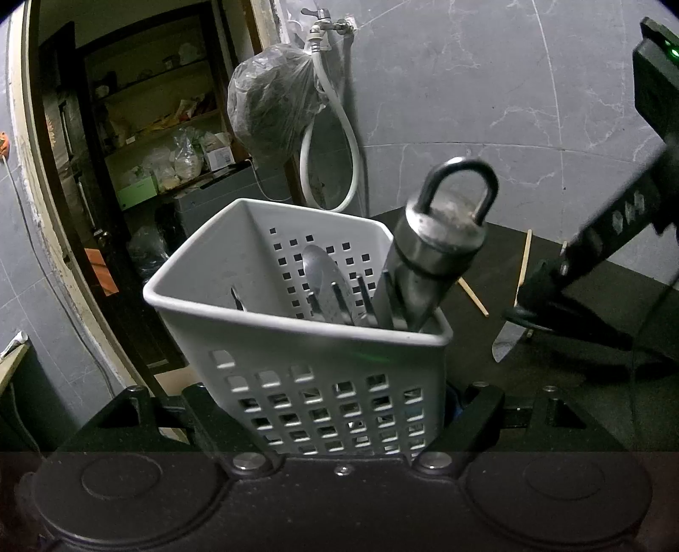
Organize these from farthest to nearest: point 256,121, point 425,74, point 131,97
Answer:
point 131,97, point 256,121, point 425,74

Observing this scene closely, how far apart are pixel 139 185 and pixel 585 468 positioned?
6.743 ft

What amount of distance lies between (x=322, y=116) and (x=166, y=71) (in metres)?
1.566

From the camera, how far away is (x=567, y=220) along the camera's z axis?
1.213 ft

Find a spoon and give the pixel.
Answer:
[327, 280]

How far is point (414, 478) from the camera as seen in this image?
0.052 metres

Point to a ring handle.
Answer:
[437, 255]

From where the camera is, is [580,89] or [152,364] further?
[152,364]

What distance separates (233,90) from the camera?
1.760ft

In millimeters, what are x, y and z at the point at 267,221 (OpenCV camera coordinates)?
(-41, -37, 159)

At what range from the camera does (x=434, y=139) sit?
1.766 feet

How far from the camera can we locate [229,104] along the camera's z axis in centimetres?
57.8

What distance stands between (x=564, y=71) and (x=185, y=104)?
6.477 feet

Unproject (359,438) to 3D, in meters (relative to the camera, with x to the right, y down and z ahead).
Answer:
(0.005, 0.055, 0.112)

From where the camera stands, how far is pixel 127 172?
1.530 m

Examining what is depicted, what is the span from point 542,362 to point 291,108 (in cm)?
64.1

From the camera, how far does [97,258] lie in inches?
47.67

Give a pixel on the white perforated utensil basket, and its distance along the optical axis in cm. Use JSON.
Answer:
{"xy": [297, 365], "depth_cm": 9.2}

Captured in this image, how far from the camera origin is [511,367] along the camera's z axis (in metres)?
0.239

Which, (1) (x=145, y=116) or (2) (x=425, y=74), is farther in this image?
(1) (x=145, y=116)
